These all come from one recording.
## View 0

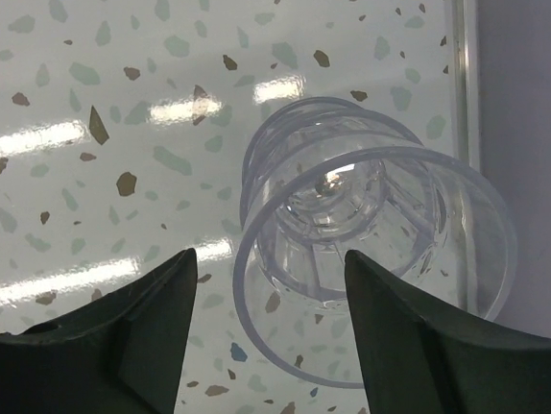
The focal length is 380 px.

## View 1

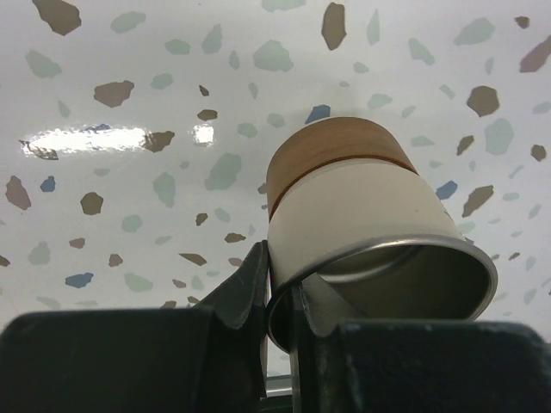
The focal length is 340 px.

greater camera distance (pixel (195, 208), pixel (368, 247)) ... pixel (195, 208)
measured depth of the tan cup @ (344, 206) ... 103 millimetres
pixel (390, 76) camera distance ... 181 millimetres
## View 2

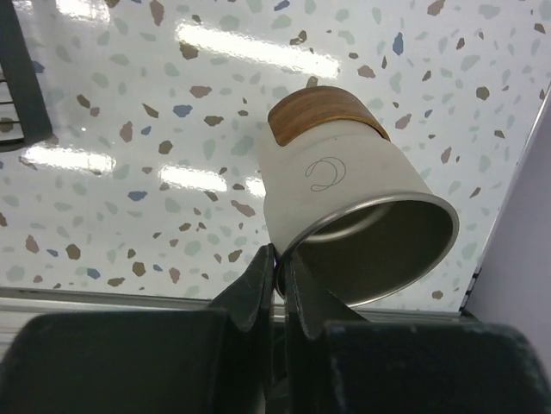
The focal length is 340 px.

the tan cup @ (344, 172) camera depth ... 126 millimetres
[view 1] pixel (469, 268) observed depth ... 116 millimetres
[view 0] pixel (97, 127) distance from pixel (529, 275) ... 366 millimetres
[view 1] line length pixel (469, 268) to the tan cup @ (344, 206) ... 52 millimetres
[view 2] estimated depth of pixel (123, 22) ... 308 millimetres
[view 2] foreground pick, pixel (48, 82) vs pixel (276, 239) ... pixel (276, 239)
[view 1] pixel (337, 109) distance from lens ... 187 millimetres
